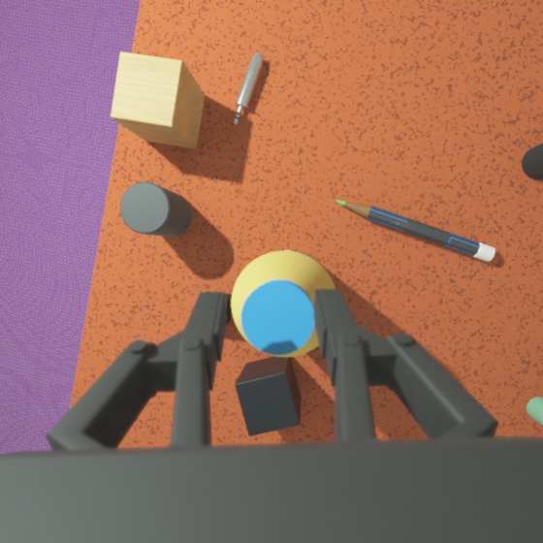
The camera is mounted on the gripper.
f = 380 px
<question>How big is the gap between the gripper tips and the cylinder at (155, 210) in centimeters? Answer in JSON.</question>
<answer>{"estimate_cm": 14.1}</answer>
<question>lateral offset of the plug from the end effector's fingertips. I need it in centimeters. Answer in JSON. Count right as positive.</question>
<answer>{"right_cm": -1.2}</answer>
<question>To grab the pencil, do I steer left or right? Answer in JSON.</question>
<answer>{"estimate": "right"}</answer>
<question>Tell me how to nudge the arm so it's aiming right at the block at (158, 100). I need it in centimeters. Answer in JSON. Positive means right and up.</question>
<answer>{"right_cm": -6.8, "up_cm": 5.2}</answer>
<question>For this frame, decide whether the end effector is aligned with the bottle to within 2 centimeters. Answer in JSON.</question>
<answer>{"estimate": true}</answer>
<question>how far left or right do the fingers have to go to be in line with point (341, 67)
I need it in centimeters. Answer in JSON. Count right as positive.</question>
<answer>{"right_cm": 5.6}</answer>
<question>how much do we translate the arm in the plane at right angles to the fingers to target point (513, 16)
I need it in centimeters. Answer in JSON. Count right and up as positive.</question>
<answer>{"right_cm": 17.4, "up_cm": 10.0}</answer>
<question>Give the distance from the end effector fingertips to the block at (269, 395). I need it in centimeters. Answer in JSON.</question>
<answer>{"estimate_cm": 12.8}</answer>
